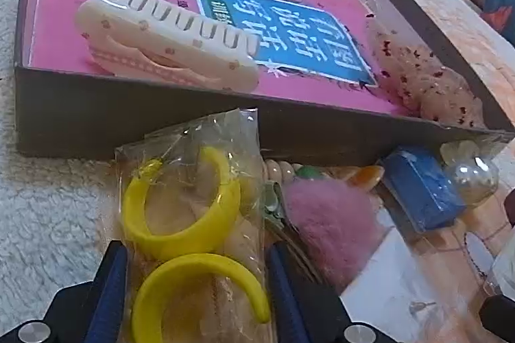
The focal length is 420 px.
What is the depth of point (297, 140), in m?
0.166
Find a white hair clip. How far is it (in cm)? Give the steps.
Position in the image: (169, 39)
Edge pixels: (77, 10), (257, 83)
Apparent size = √((257 − 77)² + (83 − 10)²) = 194 px
Actual size ≈ 7.4 cm
Depth = focal length × actual size ÷ apparent size = 420 × 7.4 ÷ 194 = 16.0 cm
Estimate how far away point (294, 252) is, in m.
0.125
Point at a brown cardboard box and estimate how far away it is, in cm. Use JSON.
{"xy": [126, 135], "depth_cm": 14.3}
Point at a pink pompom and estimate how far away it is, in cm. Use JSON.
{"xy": [325, 223], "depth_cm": 12.6}
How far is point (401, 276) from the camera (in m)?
0.138
